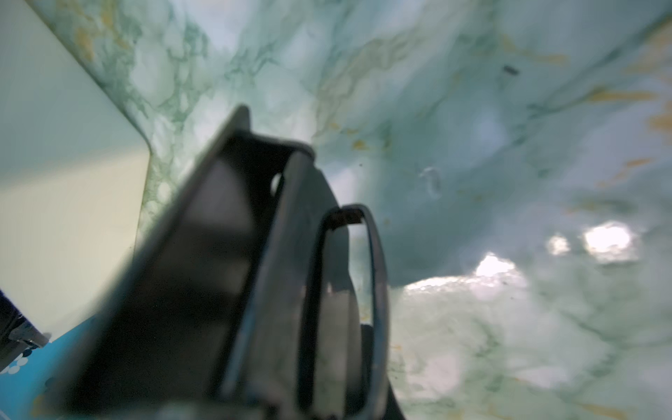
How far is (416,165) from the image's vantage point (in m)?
0.078

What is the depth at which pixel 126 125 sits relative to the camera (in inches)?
5.51

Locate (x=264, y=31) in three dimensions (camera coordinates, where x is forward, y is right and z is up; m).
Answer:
(0.083, -0.030, 0.057)

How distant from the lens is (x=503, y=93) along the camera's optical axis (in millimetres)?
61

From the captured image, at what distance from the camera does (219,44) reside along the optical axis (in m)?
0.093

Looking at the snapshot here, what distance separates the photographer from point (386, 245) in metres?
0.094

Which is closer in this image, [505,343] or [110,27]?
[505,343]

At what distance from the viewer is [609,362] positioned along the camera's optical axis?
0.253 feet

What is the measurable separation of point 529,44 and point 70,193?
20.8 centimetres

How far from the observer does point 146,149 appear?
0.145 m

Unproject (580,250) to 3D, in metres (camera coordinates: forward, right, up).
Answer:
(0.068, 0.067, -0.012)

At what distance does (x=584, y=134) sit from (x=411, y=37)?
0.049 m

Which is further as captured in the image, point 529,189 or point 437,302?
point 437,302

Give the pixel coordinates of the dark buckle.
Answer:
(290, 254)

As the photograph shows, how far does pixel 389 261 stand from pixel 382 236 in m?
0.011

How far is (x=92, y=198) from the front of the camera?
0.140 meters
